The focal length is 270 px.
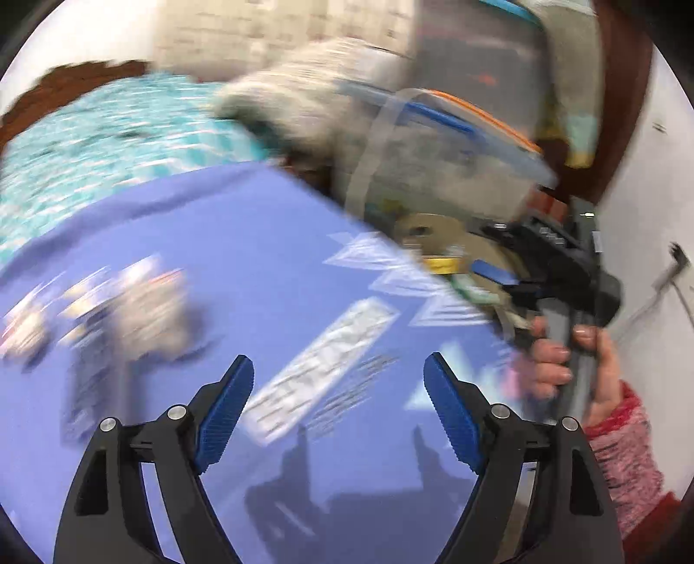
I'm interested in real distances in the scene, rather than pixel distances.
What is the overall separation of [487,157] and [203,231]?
0.472 m

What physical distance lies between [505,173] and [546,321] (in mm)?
317

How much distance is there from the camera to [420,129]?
40.6 cm

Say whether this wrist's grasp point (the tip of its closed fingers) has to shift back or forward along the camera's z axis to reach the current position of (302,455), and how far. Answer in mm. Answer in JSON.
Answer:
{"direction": "forward", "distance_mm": 33}

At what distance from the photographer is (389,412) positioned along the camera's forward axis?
7.75 inches

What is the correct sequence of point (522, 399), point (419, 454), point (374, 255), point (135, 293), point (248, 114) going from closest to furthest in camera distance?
point (135, 293), point (419, 454), point (522, 399), point (374, 255), point (248, 114)

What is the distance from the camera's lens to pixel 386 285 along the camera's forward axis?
0.294m

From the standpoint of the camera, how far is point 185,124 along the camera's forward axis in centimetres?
55.1

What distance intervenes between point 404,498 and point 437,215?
446 mm

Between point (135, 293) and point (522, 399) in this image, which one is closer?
point (135, 293)

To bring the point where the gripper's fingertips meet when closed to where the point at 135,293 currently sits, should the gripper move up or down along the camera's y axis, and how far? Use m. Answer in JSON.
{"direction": "up", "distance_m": 0.034}

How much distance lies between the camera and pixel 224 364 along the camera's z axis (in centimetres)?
19.9

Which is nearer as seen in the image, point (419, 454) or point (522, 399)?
point (419, 454)

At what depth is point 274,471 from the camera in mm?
151

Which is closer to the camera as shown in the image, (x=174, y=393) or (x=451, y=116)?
(x=174, y=393)

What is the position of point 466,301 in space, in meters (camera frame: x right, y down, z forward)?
(0.148, 0.011, 0.289)

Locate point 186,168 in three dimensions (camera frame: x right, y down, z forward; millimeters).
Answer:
(-315, -251, 433)

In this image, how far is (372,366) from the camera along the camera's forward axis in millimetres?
224

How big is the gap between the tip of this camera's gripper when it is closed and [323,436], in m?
0.086

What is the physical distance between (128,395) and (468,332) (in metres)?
0.336

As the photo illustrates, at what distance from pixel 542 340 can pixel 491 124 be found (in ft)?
1.181

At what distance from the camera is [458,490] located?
0.155 metres

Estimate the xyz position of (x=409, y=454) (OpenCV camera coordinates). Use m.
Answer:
(0.053, 0.127, 0.174)

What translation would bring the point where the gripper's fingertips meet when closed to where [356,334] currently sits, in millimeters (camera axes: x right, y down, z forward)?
(15, 4, 113)

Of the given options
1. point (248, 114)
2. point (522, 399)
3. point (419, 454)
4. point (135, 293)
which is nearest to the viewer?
point (135, 293)

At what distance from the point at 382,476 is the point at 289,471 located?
2.69 inches

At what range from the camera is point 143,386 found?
0.544 feet
